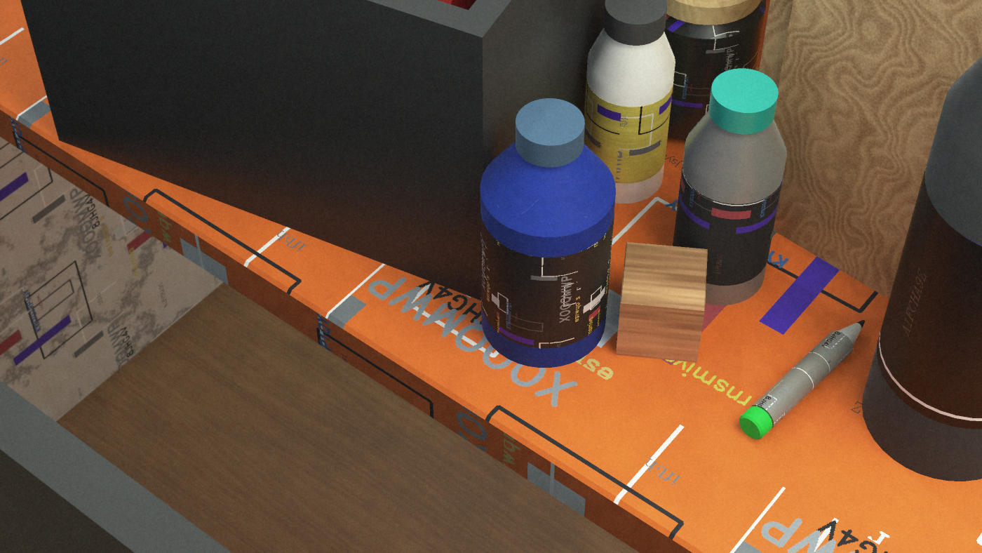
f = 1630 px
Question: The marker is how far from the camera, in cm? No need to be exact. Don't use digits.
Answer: Seventy-six centimetres.

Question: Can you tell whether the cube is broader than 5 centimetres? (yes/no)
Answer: No.

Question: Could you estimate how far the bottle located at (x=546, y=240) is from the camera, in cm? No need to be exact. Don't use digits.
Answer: Seventy-two centimetres.

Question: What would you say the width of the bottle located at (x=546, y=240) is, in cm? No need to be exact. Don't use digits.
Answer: Six centimetres.

